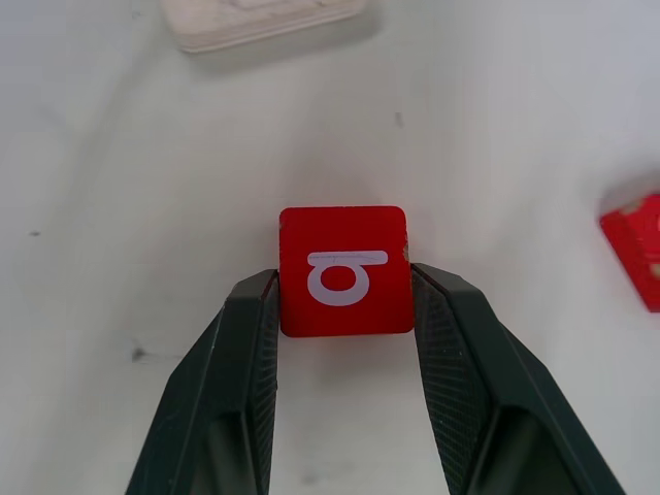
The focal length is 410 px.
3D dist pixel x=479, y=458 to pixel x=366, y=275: 4.5 cm.
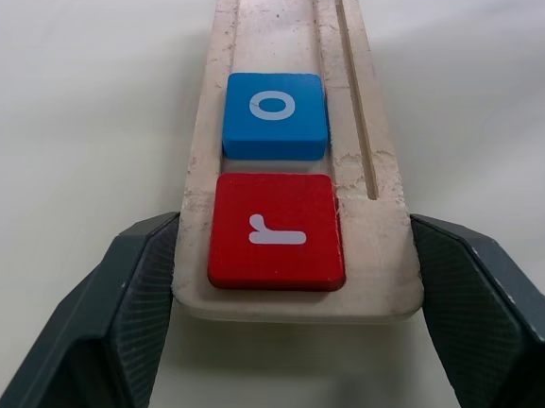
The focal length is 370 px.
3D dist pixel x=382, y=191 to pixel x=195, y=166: 5.3 cm.
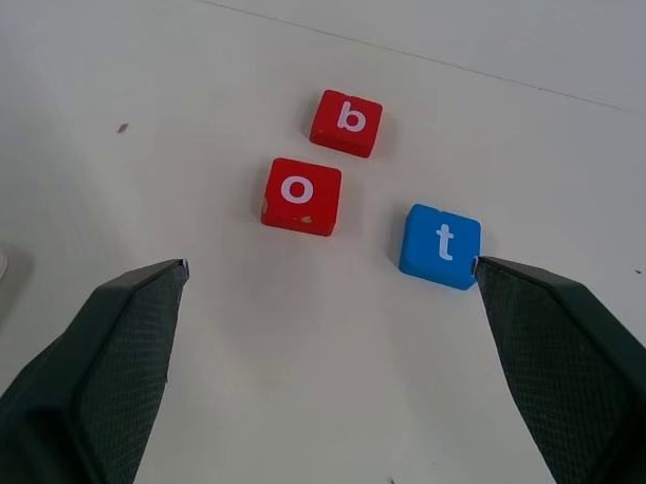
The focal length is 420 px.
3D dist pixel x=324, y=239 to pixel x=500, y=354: 11.7 cm.
